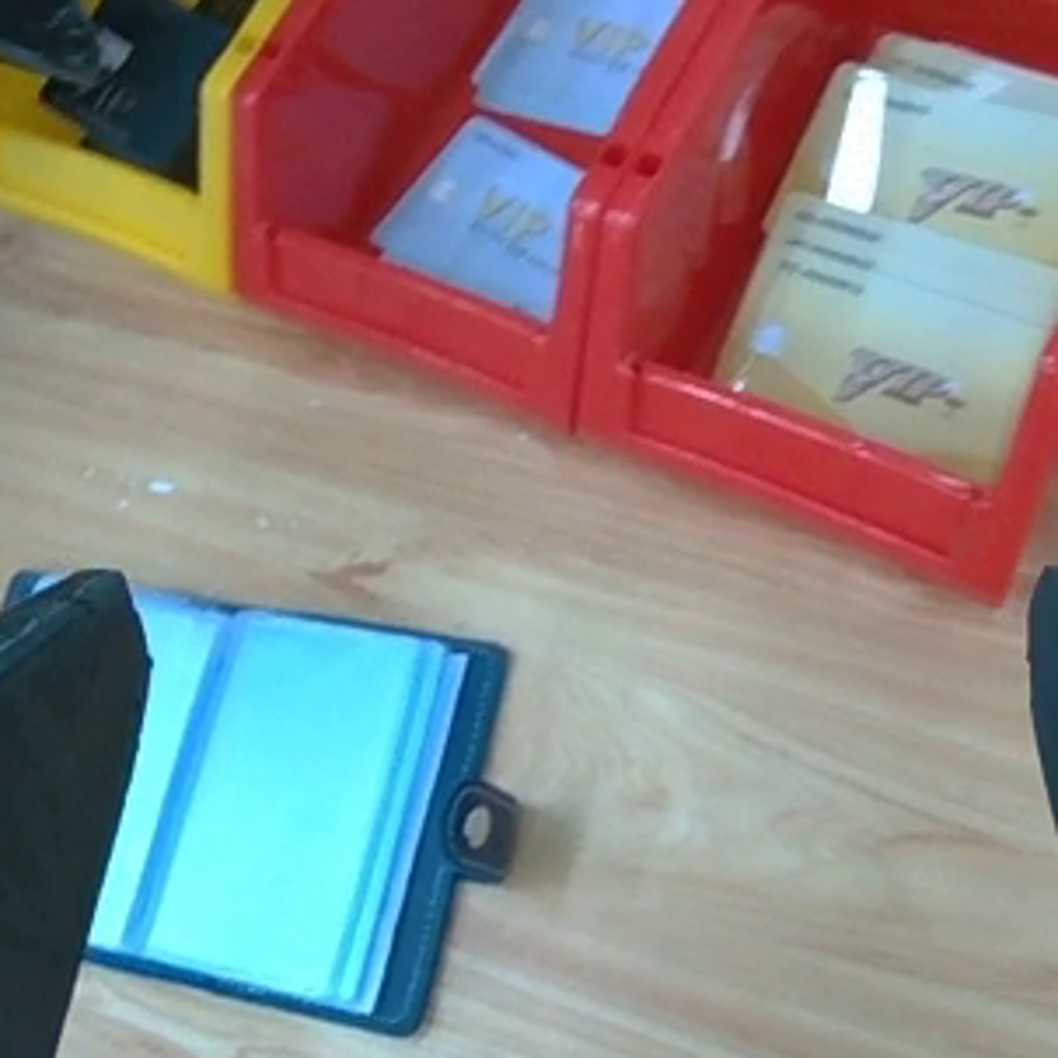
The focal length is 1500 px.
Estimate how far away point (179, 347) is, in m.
0.484
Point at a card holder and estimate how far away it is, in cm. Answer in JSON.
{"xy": [316, 808], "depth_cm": 39.7}
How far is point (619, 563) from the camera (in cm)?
41.6
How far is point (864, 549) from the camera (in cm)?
37.3
